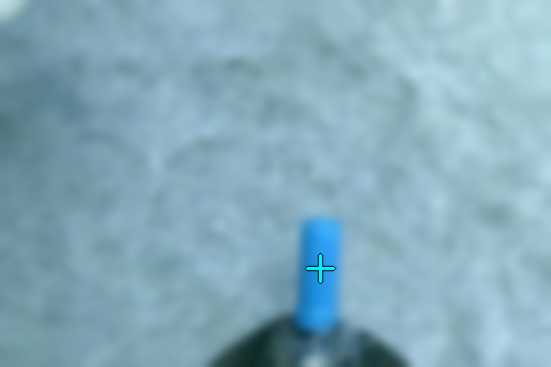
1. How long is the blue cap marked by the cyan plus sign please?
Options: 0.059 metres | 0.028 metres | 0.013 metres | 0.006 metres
0.028 metres
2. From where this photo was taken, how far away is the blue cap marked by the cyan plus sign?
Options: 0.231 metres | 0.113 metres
0.113 metres
